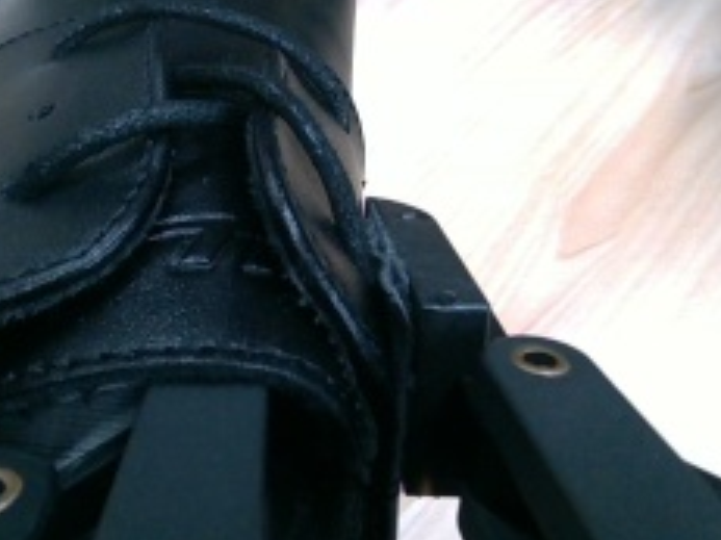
The shoe near x=120, y=185: less than 14 cm from camera?
yes
Work out how far pixel x=538, y=460 is from the camera's viewpoint. Answer in centimetres.
6.5
What's the z-distance of pixel x=60, y=294 from the camera, in centimetres?
6.8
Tell me how far into the scene pixel x=210, y=29 sits, measured from the camera. Answer in centimetres.
9.7
How do pixel x=195, y=319 and pixel x=382, y=216 compare, which is closer to the camera?
pixel x=195, y=319
Can you tell how far pixel x=201, y=323 is from the camera, in centimetres?
7.2
